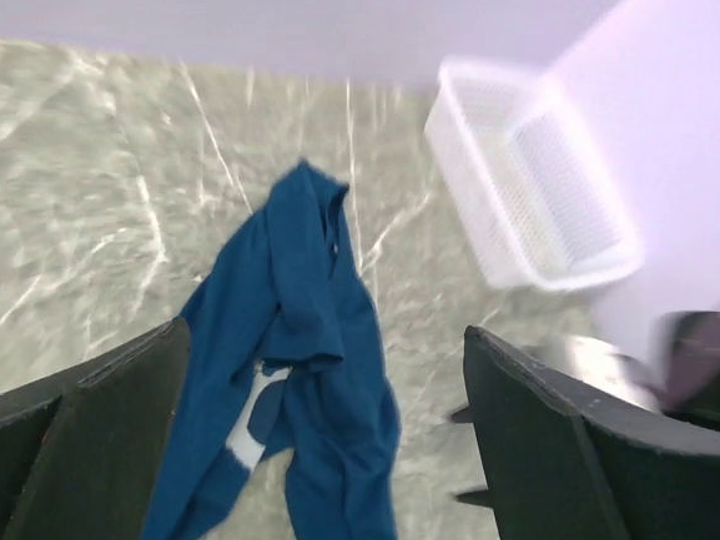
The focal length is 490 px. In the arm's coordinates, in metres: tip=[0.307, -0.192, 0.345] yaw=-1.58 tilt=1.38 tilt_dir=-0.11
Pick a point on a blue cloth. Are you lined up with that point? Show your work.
Blue cloth: at (286, 367)
Spot straight below the gripper: (147, 453)
Offset right in the image: about 0.112 m
Offset up in the image: about 0.088 m
Image right, in the arm's axes = (cos(yaw), sin(yaw)) = (cos(-1.58), sin(-1.58)) = (-0.009, -1.000)
Image up, in the arm's axes = (-sin(yaw), cos(yaw)) = (1.000, -0.009)
Move = offset right * image right + offset up * image up = 0.112 * (-0.009, -1.000) + 0.088 * (1.000, -0.009) = (0.087, -0.113) m
Goal = tip + move = (0.307, -0.192) + (0.087, -0.113) = (0.394, -0.305) m
Distance to move = sqrt(0.087^2 + (-0.113)^2) = 0.143 m
Lined up (within 0.02 m)? 0.143 >= 0.02, so no
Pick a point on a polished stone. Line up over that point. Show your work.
Polished stone: at (102, 172)
Spot straight below the gripper: (147, 453)
Offset right in the image: about -0.094 m
Offset up in the image: about 0.265 m
Image right, in the arm's axes = (cos(yaw), sin(yaw)) = (cos(-1.58), sin(-1.58)) = (-0.009, -1.000)
Image up, in the arm's axes = (-sin(yaw), cos(yaw)) = (1.000, -0.009)
Move = offset right * image right + offset up * image up = -0.094 * (-0.009, -1.000) + 0.265 * (1.000, -0.009) = (0.266, 0.092) m
Goal = tip + move = (0.307, -0.192) + (0.266, 0.092) = (0.573, -0.100) m
Distance to move = sqrt(0.266^2 + 0.092^2) = 0.281 m
Lined up before moving (within 0.02 m)? 0.281 >= 0.02, so no
